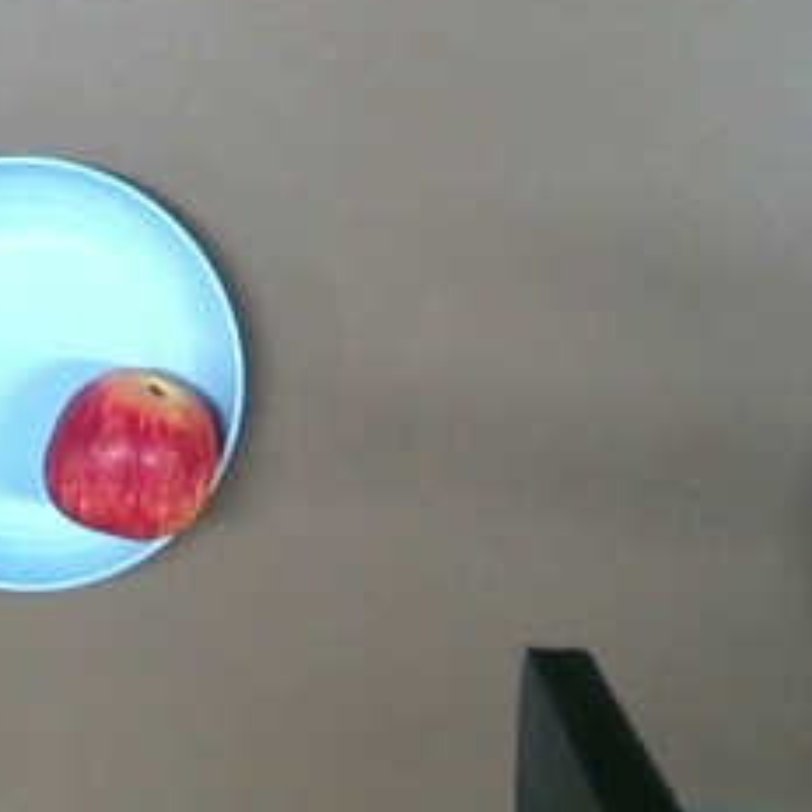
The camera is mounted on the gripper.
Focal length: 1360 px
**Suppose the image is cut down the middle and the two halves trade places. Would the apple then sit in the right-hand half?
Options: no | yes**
yes

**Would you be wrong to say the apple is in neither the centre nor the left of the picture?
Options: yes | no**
yes

